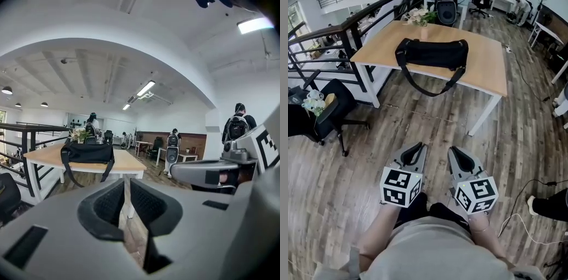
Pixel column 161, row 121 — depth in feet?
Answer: 13.8
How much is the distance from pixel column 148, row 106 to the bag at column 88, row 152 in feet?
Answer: 17.3
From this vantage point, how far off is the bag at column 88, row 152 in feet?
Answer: 2.1
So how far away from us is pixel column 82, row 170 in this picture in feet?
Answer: 1.8
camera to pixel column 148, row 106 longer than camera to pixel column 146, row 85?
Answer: yes
